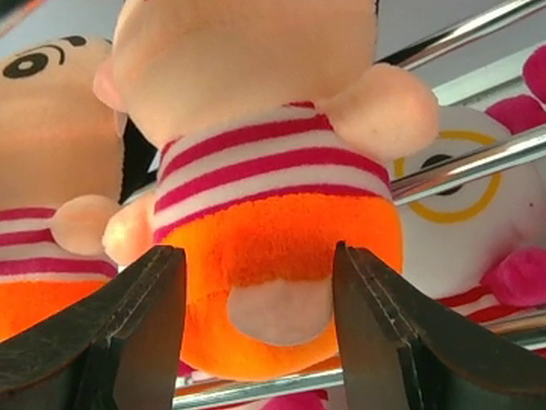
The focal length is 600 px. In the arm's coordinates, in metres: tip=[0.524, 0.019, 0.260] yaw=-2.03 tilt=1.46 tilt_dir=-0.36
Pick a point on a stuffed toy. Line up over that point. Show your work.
Stuffed toy: at (241, 67)
Going straight down, the gripper lands at: (270, 261)
Offset right in the image ≈ -0.001 m
Offset up in the image ≈ 0.058 m
Image right, in the arm's axes = (cos(yaw), sin(yaw)) = (cos(-2.03), sin(-2.03)) = (-0.443, -0.896)
Image up, in the arm's axes = (-sin(yaw), cos(yaw)) = (0.896, -0.443)
Move = offset right × image right + offset up × image up = -0.001 × (-0.443, -0.896) + 0.058 × (0.896, -0.443) = (0.052, -0.025) m
New position = tip + move = (0.524, 0.019) + (0.052, -0.025) = (0.576, -0.006) m
Distance to move = √(0.052² + (-0.025)²) = 0.058 m
Lined up before the move (within 0.02 m)? 0.058 ≥ 0.02, so no
